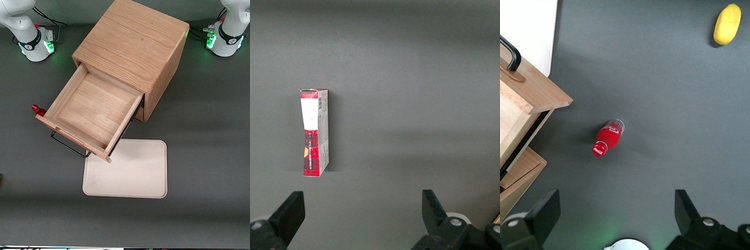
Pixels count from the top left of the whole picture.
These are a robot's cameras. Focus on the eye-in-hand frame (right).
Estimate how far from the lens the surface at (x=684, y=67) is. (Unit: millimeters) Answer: Depth: 530 mm.
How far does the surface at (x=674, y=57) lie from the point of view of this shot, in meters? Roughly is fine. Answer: Roughly 0.53 m from the viewpoint.
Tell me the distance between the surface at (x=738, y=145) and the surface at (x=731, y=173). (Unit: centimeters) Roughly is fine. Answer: My estimate is 9 cm.
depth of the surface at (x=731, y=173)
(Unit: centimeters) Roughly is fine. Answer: Depth: 59 cm.
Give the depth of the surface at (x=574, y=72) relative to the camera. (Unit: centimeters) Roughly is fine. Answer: Somewhere near 56 cm.
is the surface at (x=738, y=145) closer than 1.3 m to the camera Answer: yes
